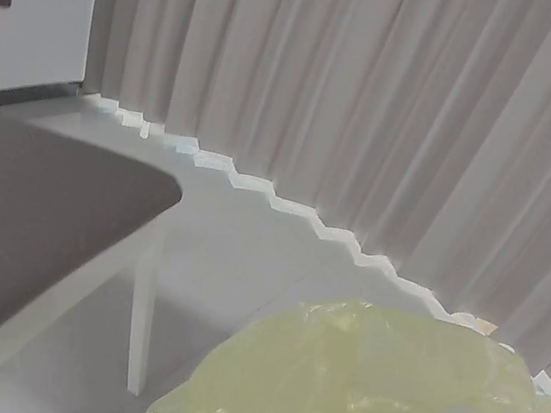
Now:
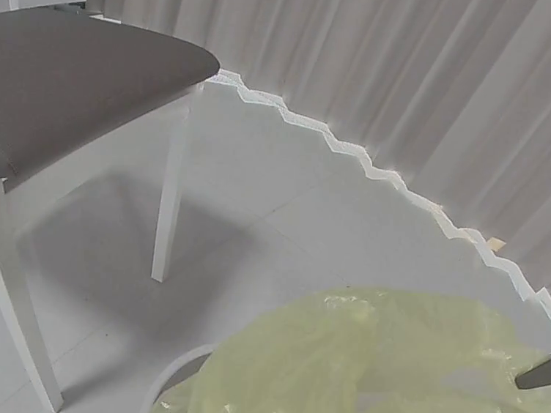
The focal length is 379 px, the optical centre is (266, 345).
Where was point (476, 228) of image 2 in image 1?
[468, 311]
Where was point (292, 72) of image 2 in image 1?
[280, 158]
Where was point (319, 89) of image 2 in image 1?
[308, 175]
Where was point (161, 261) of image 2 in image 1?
[137, 371]
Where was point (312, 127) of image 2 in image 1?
[300, 212]
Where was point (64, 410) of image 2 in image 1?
out of view
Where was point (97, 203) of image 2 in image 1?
[77, 305]
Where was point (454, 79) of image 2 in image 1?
[442, 162]
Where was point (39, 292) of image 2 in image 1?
[12, 405]
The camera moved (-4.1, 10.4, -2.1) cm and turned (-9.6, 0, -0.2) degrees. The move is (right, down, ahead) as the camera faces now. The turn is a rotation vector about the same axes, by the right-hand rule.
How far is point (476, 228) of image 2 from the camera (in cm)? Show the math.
Match in image 1: (468, 311)
Lens distortion: too large to triangulate
Depth by eye ~ 129.3 cm
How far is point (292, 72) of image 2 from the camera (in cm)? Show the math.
Match in image 1: (280, 158)
Lens distortion: too large to triangulate
Depth by eye ~ 133.0 cm
